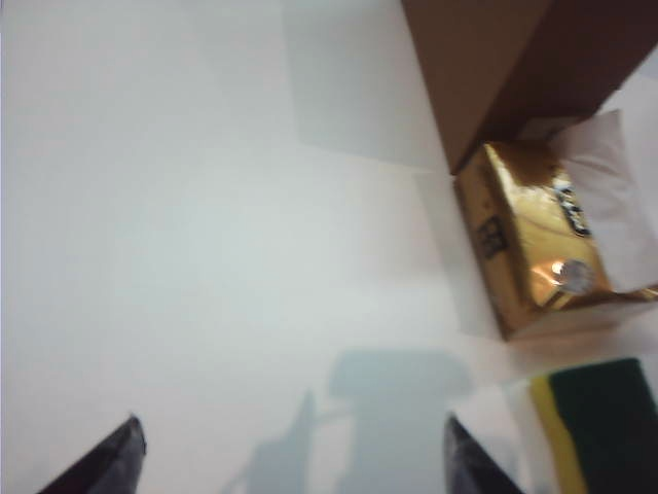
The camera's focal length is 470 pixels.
If I widen the canvas only on the side opposite where the sponge at (x=602, y=421) lies relative to the gripper, do I extend the right or left edge?
Left
In the camera view, which side of the sponge at (x=602, y=421), left or right, faces away from the gripper?
Right
